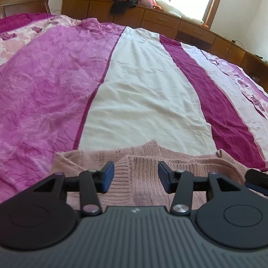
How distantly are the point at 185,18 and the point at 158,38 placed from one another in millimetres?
1421

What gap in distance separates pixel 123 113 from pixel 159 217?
27.2 centimetres

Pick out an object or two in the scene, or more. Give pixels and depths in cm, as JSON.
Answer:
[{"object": "pink sweater", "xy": [140, 165], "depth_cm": 23.6}, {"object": "bed", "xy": [140, 99], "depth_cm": 35.9}]

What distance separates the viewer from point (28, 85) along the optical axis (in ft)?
0.931

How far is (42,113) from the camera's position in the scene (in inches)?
10.25

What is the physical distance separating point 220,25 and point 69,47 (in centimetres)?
282.3

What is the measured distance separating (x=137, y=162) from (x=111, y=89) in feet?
0.630

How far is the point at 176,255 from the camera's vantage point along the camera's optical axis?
0.037 metres

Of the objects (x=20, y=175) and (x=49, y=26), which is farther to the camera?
(x=49, y=26)

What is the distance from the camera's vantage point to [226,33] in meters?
2.021

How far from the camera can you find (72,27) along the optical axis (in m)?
0.784

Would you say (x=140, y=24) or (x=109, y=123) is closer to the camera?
(x=109, y=123)

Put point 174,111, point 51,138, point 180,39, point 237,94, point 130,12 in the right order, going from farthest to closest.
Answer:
1. point 180,39
2. point 130,12
3. point 237,94
4. point 174,111
5. point 51,138

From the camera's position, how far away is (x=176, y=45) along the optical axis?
1.007 metres

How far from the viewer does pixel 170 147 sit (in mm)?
288

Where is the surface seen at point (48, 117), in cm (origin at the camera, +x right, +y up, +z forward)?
(-16.0, 2.8, 25.4)

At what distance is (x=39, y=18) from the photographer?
72.2 centimetres

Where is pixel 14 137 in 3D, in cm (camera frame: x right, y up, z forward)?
(-19.9, -0.8, 20.0)
